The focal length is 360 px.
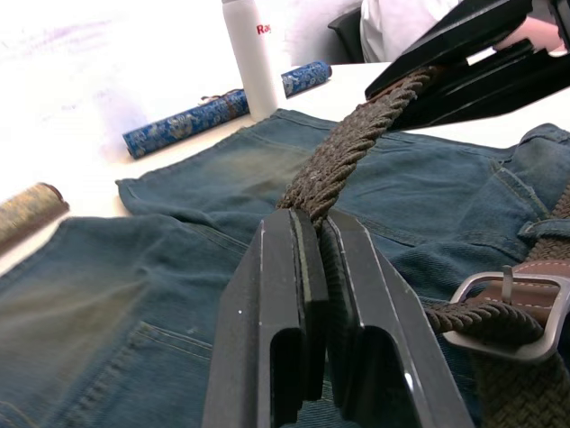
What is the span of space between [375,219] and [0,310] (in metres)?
0.335

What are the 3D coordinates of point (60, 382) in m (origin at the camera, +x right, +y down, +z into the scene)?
(-0.145, 0.109, 0.224)

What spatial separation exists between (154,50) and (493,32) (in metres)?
0.611

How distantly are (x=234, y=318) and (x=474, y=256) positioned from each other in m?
0.211

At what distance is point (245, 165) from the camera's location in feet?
1.454

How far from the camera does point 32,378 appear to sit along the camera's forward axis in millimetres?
232

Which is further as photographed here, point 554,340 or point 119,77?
point 119,77

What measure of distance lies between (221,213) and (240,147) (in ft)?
0.610

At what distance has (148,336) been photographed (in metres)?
0.240

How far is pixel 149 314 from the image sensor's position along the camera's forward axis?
0.838 feet

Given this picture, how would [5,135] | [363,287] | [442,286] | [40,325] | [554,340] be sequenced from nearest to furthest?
1. [363,287]
2. [554,340]
3. [442,286]
4. [40,325]
5. [5,135]

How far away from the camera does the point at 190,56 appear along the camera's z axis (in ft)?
2.131

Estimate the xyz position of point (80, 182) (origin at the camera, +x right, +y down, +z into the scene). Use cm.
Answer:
(-31.5, -4.9, 53.5)

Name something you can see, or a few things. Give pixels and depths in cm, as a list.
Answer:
- braided belt [348, 155]: 9.2 cm

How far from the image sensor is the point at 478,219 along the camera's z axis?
25.2 centimetres

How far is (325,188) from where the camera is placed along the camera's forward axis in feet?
0.289

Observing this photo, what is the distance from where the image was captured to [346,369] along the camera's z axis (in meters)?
0.063

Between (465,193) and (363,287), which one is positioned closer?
(363,287)
